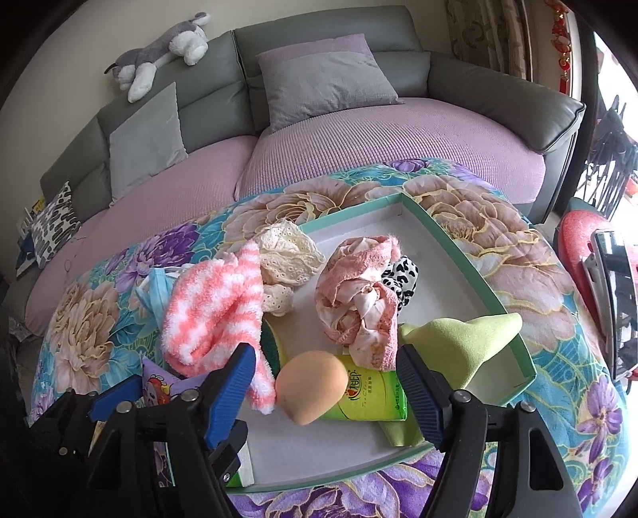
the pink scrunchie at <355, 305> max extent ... 8.6 centimeters
